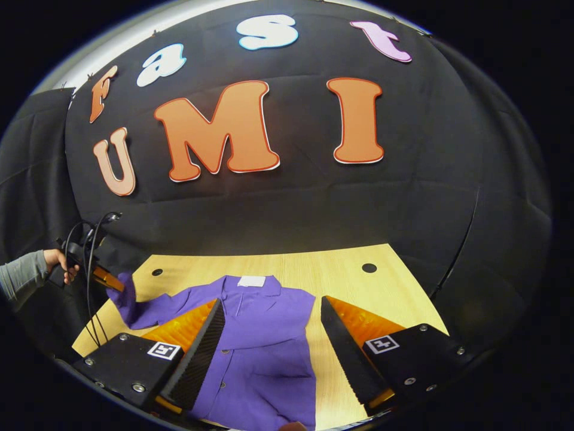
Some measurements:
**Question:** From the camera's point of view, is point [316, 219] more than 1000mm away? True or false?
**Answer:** False

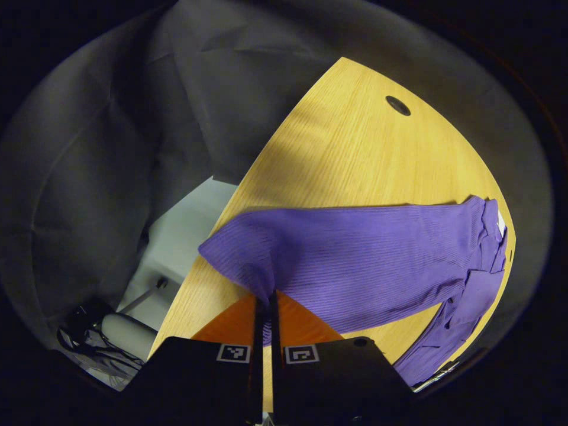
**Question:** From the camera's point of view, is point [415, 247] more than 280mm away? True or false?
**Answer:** False

